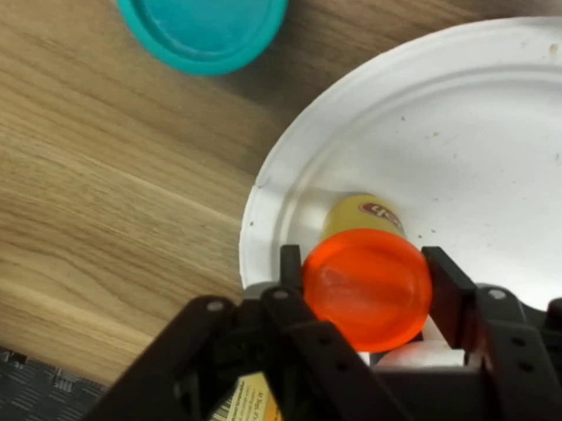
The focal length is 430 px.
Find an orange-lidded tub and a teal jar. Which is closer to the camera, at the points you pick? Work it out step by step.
Orange-lidded tub: at (366, 286), depth ~ 16.3 cm
Teal jar: at (202, 29), depth ~ 13.1 cm
Compare the depths: 13.1 < 16.3
Closer to the camera: teal jar
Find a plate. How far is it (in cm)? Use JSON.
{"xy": [522, 193], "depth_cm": 19.3}
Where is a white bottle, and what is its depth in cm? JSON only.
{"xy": [425, 355], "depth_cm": 16.4}
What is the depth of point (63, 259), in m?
0.25
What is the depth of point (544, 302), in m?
0.22
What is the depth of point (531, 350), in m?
0.09
